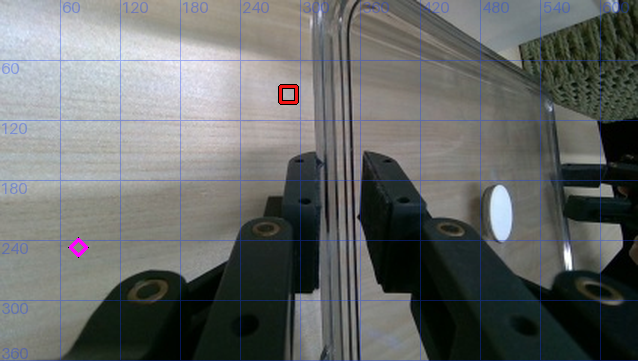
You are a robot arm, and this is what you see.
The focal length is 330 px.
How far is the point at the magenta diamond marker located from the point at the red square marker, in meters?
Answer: 0.082 m
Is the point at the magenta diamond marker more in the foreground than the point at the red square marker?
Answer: yes
